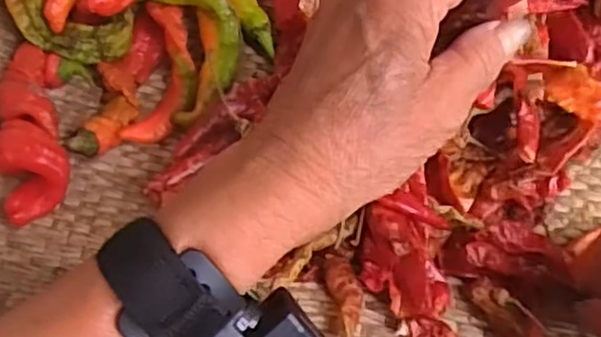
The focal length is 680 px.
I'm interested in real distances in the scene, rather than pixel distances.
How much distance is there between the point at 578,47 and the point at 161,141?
0.827ft

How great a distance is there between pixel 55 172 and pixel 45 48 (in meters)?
0.084

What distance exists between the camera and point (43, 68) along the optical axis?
1.230 ft

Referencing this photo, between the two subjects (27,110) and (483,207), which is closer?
(27,110)

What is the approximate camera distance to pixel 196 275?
0.711 feet

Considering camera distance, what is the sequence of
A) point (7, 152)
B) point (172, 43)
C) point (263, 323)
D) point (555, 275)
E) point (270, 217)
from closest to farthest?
point (270, 217)
point (263, 323)
point (7, 152)
point (555, 275)
point (172, 43)

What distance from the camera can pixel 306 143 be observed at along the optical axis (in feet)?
0.753

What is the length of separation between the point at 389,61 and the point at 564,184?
8.34 inches

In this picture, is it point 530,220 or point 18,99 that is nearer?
point 18,99

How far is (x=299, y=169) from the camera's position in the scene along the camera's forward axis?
228mm

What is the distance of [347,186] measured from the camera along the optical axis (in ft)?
0.767

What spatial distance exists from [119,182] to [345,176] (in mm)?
188

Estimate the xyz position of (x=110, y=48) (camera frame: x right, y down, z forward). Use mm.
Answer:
(-112, -70, 389)

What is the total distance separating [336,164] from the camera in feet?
0.753

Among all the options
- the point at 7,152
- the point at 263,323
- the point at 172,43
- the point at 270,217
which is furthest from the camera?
the point at 172,43

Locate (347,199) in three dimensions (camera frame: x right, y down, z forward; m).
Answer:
(0.016, 0.010, 0.236)

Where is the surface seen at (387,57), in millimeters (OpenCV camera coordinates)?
(29, -38, 234)

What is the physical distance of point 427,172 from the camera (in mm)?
370

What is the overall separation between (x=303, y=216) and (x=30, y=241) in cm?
17.8

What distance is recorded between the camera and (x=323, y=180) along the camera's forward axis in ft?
0.753

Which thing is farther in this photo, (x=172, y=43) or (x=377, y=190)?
(x=172, y=43)

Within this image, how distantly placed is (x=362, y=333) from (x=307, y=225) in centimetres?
12.0

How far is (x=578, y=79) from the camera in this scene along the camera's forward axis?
0.319 m
